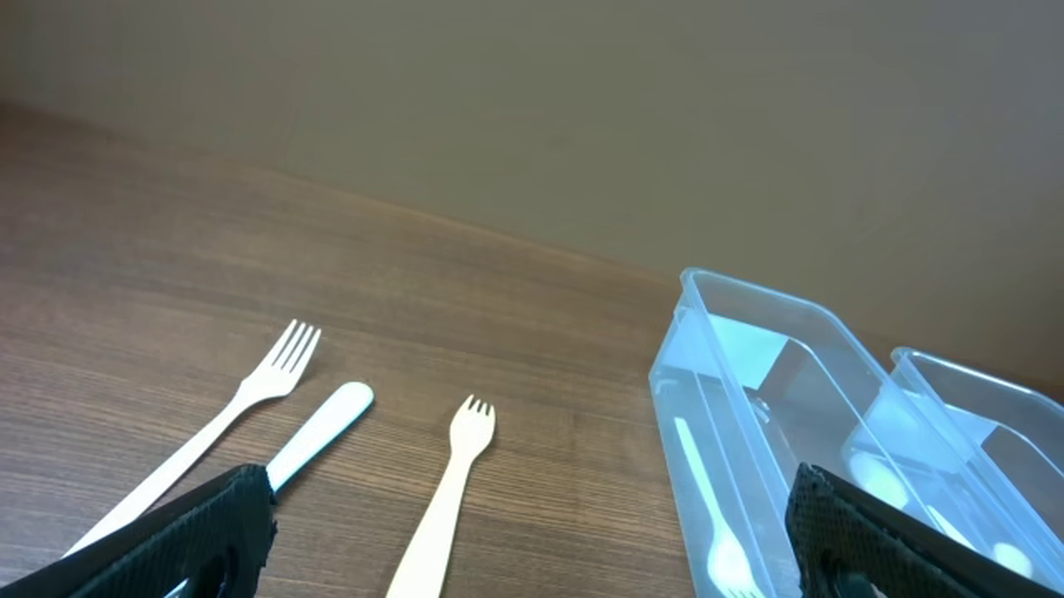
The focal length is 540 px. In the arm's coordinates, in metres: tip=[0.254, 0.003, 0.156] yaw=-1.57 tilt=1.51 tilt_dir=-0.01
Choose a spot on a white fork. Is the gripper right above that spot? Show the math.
White fork: pixel (271, 381)
Spot straight below the gripper: below the image
Error right in the image ≈ -0.116 m
Error up in the image ≈ 0.194 m
Image right, in the arm's axes = (cos(yaw), sin(yaw)) = (cos(-1.57), sin(-1.57)) = (0.001, -1.000)
Image up, in the arm's axes = (-sin(yaw), cos(yaw)) = (1.000, 0.001)
Move = error right · image right + error up · image up = -0.116 · (0.001, -1.000) + 0.194 · (1.000, 0.001) = (0.194, 0.116) m
Target = tip + move = (0.254, 0.003) + (0.194, 0.116) = (0.448, 0.119) m
Length of the move = √(0.194² + 0.116²) = 0.226 m
Lined up (within 0.02 m)? 0.226 ≥ 0.02, so no
